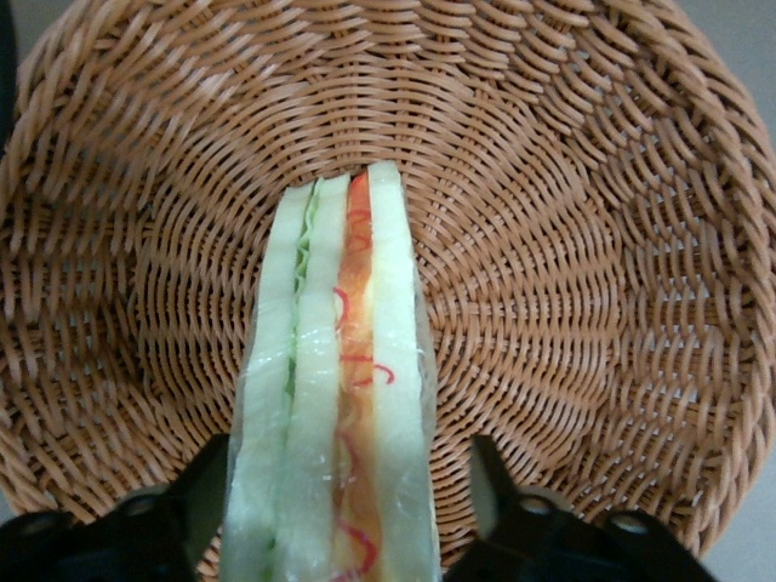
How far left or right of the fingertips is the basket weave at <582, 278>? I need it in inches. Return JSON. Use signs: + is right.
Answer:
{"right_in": 3.7}
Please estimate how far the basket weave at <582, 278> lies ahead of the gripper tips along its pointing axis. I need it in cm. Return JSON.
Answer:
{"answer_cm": 4.5}
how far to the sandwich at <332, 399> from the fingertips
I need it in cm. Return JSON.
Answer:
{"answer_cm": 4.7}
